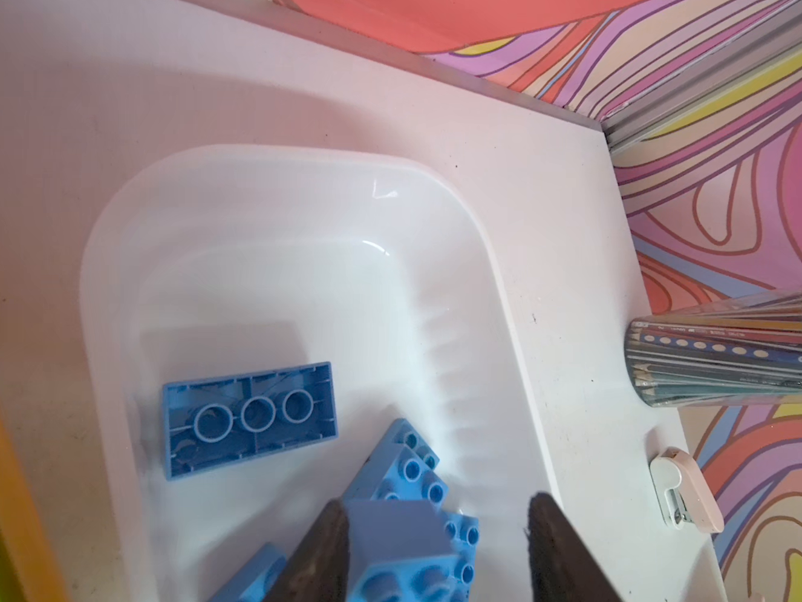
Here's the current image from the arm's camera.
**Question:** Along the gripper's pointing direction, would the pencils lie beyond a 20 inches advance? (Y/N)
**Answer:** N

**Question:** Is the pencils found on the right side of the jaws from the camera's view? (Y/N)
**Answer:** Y

